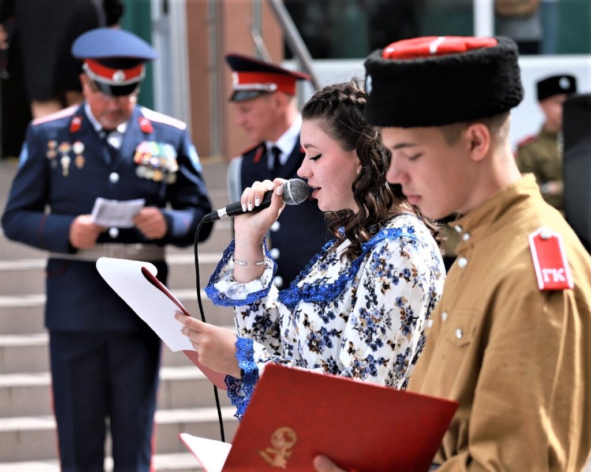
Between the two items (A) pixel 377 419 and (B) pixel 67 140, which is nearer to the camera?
(A) pixel 377 419

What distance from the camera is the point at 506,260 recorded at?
2929 mm

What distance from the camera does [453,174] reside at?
3.05m

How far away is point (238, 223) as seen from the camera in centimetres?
478

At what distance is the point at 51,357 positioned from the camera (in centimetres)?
781

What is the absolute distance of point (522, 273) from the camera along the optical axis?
2853 mm

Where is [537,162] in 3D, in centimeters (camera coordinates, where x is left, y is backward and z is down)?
(-163, -1275, -50)

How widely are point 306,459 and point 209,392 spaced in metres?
7.44

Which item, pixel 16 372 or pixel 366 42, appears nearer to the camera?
pixel 16 372

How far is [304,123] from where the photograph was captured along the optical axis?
4.62 meters

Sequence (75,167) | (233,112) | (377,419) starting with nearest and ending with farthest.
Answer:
(377,419) → (75,167) → (233,112)

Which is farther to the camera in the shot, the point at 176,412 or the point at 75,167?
the point at 176,412

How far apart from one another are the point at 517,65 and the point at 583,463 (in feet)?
2.15

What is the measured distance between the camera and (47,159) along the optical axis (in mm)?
7846

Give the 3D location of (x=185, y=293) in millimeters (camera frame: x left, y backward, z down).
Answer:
(684, -11746, 359)

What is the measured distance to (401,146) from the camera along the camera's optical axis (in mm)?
3117

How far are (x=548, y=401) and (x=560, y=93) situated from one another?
10433 millimetres

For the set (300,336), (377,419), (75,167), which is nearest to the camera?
(377,419)

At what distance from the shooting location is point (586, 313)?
285 centimetres

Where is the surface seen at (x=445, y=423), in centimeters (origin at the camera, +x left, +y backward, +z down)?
(-24, -297, 30)

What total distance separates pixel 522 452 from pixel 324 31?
45.9 feet

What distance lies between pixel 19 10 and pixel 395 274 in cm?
825

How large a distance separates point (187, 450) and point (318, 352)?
235 inches
